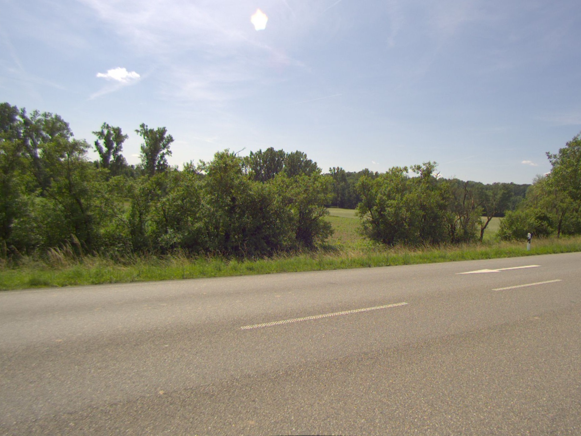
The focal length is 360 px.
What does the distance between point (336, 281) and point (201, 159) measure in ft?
32.9

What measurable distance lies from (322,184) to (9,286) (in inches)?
568

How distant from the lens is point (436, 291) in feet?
23.3

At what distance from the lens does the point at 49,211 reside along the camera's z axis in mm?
13527

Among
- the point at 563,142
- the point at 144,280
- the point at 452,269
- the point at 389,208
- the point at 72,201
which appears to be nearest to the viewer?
the point at 144,280

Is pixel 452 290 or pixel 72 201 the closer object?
pixel 452 290

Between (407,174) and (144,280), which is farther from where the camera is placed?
(407,174)

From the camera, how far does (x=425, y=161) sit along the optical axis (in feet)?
81.9

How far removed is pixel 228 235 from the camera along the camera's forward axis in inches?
634

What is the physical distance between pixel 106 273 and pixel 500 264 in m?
11.7

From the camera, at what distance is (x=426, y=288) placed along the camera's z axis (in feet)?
24.4

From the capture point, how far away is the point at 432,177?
28.0m

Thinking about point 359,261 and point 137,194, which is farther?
point 137,194

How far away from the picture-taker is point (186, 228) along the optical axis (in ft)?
50.9

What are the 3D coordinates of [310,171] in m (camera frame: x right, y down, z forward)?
(1.18, -2.61, 21.03)

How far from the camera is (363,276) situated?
29.0 ft

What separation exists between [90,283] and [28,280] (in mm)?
1267

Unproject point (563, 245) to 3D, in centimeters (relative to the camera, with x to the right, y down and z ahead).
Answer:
(1531, 149, 1915)

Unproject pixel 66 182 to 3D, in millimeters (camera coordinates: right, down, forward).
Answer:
(-8820, -1325, 14690)

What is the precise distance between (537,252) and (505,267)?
23.6ft

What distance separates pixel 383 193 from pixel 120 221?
1496cm

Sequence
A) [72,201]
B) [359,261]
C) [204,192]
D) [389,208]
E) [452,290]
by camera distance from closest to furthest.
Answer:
[452,290]
[359,261]
[72,201]
[204,192]
[389,208]

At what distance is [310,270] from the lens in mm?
9540
